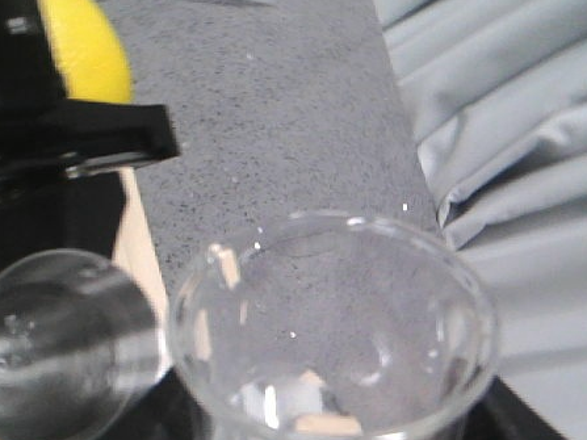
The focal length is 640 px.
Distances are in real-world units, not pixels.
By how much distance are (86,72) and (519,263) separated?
401 mm

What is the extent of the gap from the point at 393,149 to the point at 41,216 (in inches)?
17.50

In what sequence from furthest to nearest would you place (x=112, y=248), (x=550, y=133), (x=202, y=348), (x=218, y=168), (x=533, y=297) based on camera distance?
(x=533, y=297), (x=550, y=133), (x=218, y=168), (x=112, y=248), (x=202, y=348)

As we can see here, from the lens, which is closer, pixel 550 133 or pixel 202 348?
pixel 202 348

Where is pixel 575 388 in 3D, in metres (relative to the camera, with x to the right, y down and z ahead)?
(0.250, 0.149, 0.556)

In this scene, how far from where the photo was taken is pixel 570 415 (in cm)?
55.5

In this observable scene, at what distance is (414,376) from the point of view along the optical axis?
129 millimetres

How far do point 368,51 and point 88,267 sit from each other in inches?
19.32

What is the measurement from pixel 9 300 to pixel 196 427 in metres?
0.058

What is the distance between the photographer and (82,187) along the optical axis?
165mm

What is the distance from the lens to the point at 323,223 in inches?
4.60

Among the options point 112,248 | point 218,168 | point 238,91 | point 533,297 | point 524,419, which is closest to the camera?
point 524,419

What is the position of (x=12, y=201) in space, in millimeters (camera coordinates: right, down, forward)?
(-72, -5, 172)

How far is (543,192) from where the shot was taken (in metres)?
0.515

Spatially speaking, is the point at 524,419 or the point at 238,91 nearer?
the point at 524,419

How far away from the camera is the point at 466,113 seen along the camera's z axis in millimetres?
579

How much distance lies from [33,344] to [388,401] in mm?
77

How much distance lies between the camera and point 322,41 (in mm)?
546

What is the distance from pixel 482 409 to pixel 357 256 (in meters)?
0.037

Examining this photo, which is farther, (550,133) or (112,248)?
(550,133)

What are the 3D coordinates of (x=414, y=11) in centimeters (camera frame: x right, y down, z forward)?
(11.6, -20.0, 61.6)

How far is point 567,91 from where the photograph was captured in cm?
49.0

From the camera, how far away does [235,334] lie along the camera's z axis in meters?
0.127
